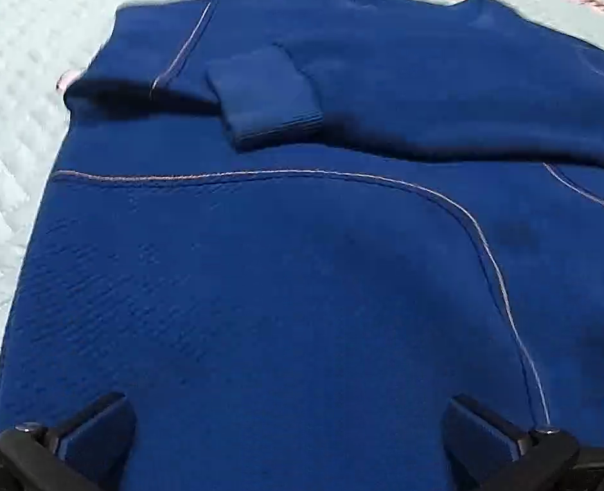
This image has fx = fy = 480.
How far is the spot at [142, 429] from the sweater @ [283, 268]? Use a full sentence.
Measured point to point, the spot at [142, 429] and the sweater @ [283, 268] are 7.6 cm apart.
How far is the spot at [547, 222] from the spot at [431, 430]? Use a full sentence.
Measured point to point, the spot at [547, 222] and the spot at [431, 430] are 12.2 cm apart.
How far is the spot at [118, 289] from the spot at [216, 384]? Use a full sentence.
Measured point to point, the spot at [118, 289] and the spot at [216, 384] are 5.3 cm apart.
